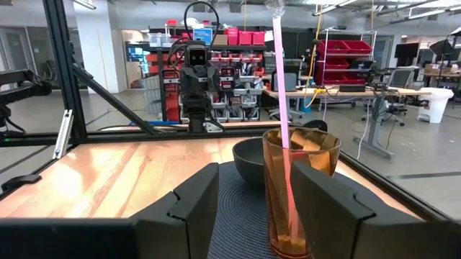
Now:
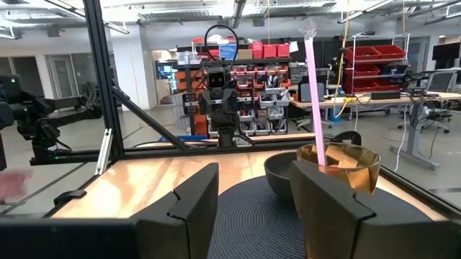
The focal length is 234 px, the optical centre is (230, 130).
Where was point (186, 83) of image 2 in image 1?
[158, 67]
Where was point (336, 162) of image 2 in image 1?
[301, 147]
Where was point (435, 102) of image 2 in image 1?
[394, 97]
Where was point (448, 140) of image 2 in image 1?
[403, 132]
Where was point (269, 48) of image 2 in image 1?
[244, 35]
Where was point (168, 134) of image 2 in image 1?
[137, 118]
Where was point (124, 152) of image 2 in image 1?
[86, 135]
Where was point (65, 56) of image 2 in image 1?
[20, 29]
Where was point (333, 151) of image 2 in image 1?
[298, 136]
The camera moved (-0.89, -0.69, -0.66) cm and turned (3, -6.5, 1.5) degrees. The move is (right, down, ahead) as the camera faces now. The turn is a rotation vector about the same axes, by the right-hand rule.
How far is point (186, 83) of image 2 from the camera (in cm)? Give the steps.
In image 1: (158, 67)
Lens distortion: small
Corrected for the turn = (158, 67) rotated by (-3, 6.5, -1.5) degrees = (186, 83)
Shift in x = 186 - 186 = 0 px, too small to triangulate
Estimated depth ≈ 278.3 cm
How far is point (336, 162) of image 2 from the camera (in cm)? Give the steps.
In image 1: (301, 147)
Lens distortion: small
Corrected for the turn = (301, 147) rotated by (-3, 6.5, -1.5) degrees = (332, 158)
Shift in x = 332 - 336 = -4 px, too small to triangulate
Estimated depth ≈ 30.4 cm
